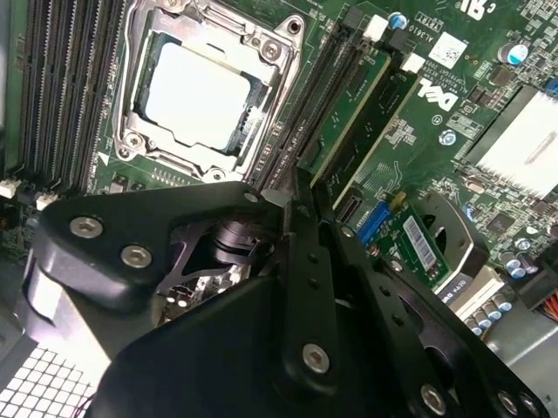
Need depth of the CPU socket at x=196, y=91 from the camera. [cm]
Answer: 16.2
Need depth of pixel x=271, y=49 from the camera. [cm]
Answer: 15.3
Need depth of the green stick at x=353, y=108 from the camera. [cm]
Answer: 15.4
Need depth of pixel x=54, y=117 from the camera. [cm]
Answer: 17.6
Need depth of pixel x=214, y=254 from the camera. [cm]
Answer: 10.7
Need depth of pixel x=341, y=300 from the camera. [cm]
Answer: 9.7
